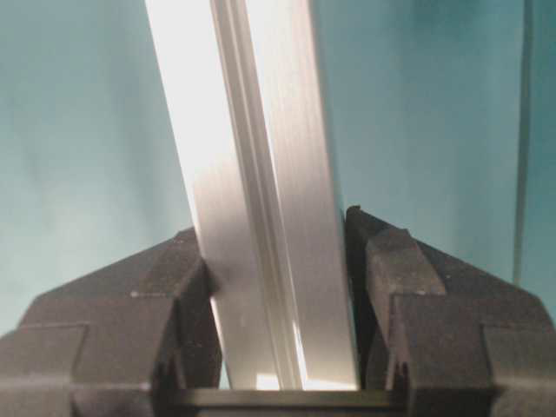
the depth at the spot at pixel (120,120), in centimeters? Approximately 37.3 cm.
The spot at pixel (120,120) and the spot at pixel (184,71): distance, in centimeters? Just about 28.4 cm.
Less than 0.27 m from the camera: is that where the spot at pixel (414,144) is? No.
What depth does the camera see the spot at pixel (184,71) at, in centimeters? Approximately 10.5 cm.
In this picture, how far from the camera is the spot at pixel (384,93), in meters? 0.359 m from the camera.
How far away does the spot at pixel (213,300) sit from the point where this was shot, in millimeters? Depth: 120 mm.
